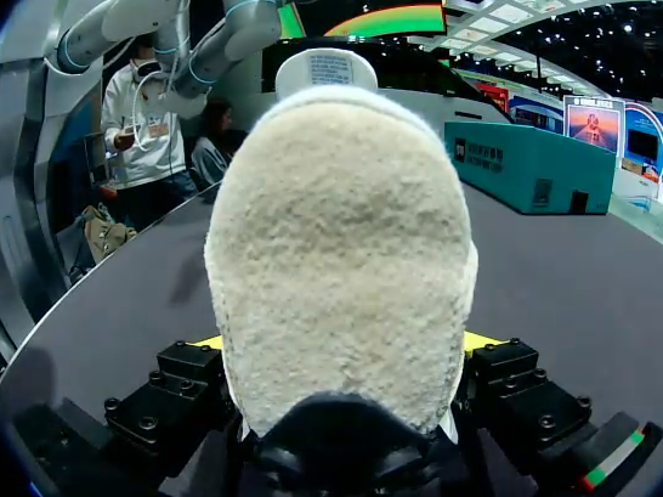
depth from camera for the spot at pixel (516, 322)
Answer in centimeters. -> 13.8
Depth of the spot at pixel (550, 185) from the viewer in centimeters? -> 29.0
Order the spot at pixel (414, 92) and the spot at pixel (190, 235) by distance to the camera: which is closest? -> spot at pixel (190, 235)
Which is closer to where the photo was taken from, the spot at pixel (197, 199) or the spot at pixel (289, 56)? -> spot at pixel (197, 199)
Tell me the distance from the camera to the spot at pixel (514, 151). Answer in centimeters. -> 31.9
Calculate the distance from the spot at pixel (516, 322) to the spot at pixel (289, 56). Answer in centimeters. -> 284.0
